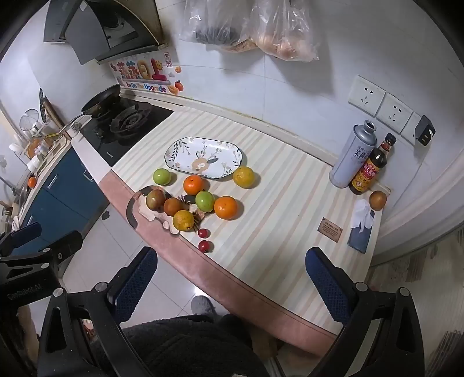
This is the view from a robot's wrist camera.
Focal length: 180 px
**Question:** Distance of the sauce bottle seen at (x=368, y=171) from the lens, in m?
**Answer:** 0.407 m

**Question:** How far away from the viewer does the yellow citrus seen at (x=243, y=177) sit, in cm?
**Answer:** 50.4 cm

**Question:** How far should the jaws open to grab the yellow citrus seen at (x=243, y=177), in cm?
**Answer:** 6.9 cm

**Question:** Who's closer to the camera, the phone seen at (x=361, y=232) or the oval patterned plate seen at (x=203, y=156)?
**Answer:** the phone

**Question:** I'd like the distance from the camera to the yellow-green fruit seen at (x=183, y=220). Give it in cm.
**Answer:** 45.6 cm

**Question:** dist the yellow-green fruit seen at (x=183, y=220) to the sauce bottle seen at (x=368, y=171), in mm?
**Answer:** 547 mm

